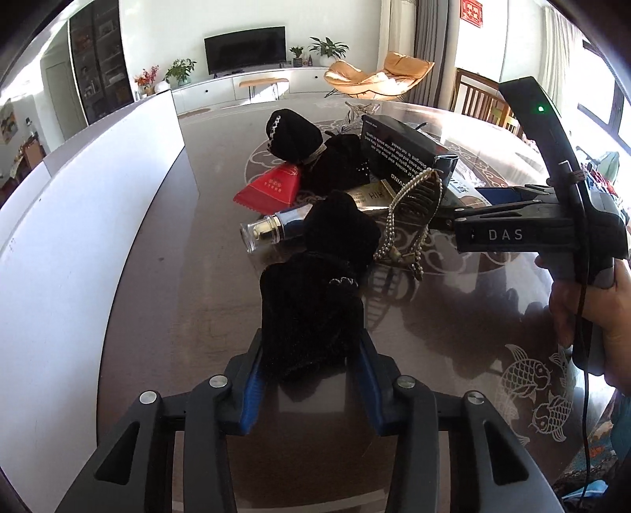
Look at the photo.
Estimate how far from the lens the black velvet pouch seen at (315, 292) is. (in cm)
about 10.0 centimetres
Guess how far the red packet seen at (272, 189) is from the lens. (in cm)
about 17.4 centimetres
What is the distance between the camera and the gold-capped cream tube seen at (284, 225) (cm)?
about 15.3 centimetres
Of the patterned table seen at (177, 315) and the surface at (460, 375), which has the smaller depth?
the surface at (460, 375)
Is the surface at (177, 201) nearer than 30 centimetres to the camera or not?
yes
